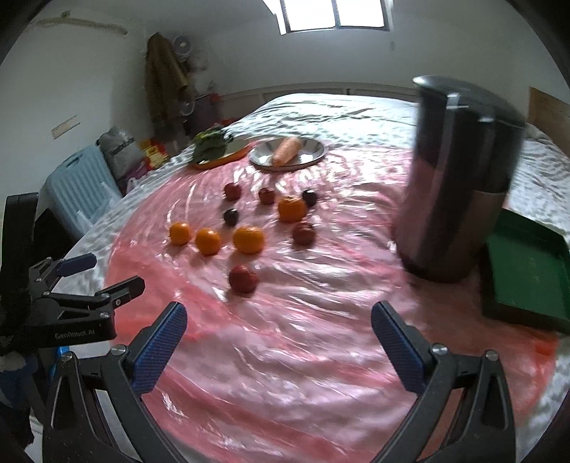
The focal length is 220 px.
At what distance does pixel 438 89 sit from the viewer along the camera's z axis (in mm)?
112

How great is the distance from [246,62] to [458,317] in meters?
2.34

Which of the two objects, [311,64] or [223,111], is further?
[223,111]

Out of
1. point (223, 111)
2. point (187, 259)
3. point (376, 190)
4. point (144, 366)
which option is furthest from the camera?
point (223, 111)

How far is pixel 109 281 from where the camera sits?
29.0cm

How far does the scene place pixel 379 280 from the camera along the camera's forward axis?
0.24 meters

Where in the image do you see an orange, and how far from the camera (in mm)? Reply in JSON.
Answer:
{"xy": [248, 239], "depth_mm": 294}

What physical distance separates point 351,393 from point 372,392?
0.02 m

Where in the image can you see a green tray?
(524,270)

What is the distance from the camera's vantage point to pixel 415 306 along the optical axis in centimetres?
20.4

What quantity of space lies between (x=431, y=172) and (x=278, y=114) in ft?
2.77

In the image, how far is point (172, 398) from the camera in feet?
0.48

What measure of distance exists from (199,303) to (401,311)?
0.745 ft

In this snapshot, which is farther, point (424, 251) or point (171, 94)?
point (171, 94)

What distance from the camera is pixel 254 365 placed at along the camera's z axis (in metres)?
0.17

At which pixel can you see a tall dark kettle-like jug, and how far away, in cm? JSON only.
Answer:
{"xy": [460, 178], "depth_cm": 14.0}

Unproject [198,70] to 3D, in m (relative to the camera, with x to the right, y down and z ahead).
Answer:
(-0.814, -1.698, 1.617)

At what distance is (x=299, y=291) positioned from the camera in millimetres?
238

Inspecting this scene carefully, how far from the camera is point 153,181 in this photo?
1.781 ft

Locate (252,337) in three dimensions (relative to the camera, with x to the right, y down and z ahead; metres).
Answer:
(-0.025, 0.096, 0.197)
